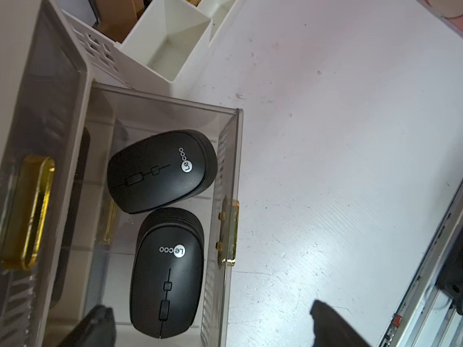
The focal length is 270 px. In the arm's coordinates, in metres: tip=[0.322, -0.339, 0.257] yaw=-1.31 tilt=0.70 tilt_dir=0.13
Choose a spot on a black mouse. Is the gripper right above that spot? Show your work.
Black mouse: pixel (169, 251)
Where the gripper would land: (191, 270)
Offset right in the picture ≈ -0.020 m
Offset up in the picture ≈ 0.016 m
Picture right, in the arm's axes = (cos(yaw), sin(yaw)) = (cos(-1.31), sin(-1.31)) = (0.258, -0.966)
Picture up, in the arm's axes = (-sin(yaw), cos(yaw)) = (0.966, 0.258)
Move = offset right × picture right + offset up × picture up = -0.020 × (0.258, -0.966) + 0.016 × (0.966, 0.258) = (0.010, 0.023) m
Goal = tip + move = (0.322, -0.339) + (0.010, 0.023) = (0.332, -0.316) m
Distance to move = √(0.010² + 0.023²) = 0.025 m
Lined up (within 0.02 m)? 0.025 ≥ 0.02, so no
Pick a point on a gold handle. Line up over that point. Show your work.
Gold handle: pixel (36, 176)
Where the gripper would land: (191, 270)
Offset right in the picture ≈ -0.081 m
Offset up in the picture ≈ 0.054 m
Picture right, in the arm's axes = (cos(yaw), sin(yaw)) = (cos(-1.31), sin(-1.31)) = (0.258, -0.966)
Picture up, in the arm's axes = (-sin(yaw), cos(yaw)) = (0.966, 0.258)
Move = offset right × picture right + offset up × picture up = -0.081 × (0.258, -0.966) + 0.054 × (0.966, 0.258) = (0.031, 0.092) m
Goal = tip + move = (0.322, -0.339) + (0.031, 0.092) = (0.353, -0.247) m
Distance to move = √(0.031² + 0.092²) = 0.097 m
Lined up already (within 0.02 m)? 0.097 ≥ 0.02, so no
